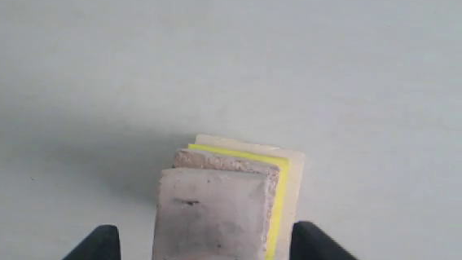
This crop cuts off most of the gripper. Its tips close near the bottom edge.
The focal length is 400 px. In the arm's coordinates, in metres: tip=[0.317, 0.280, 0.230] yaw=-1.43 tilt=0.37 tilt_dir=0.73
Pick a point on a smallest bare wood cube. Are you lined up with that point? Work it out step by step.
Smallest bare wood cube: pixel (209, 228)
Where the gripper would land: (216, 234)
Error right in the picture ≈ -0.003 m
Error up in the picture ≈ 0.001 m
Picture right, in the arm's axes = (cos(yaw), sin(yaw)) = (cos(-1.43), sin(-1.43)) = (0.140, -0.990)
Picture up, in the arm's axes = (-sin(yaw), cos(yaw)) = (0.990, 0.140)
Move = error right × picture right + error up × picture up = -0.003 × (0.140, -0.990) + 0.001 × (0.990, 0.140) = (0.001, 0.003) m
Goal = tip + move = (0.317, 0.280) + (0.001, 0.003) = (0.318, 0.283) m
Distance to move = √(0.001² + 0.003²) = 0.003 m
Lined up (within 0.02 m)? 0.003 < 0.02, so yes
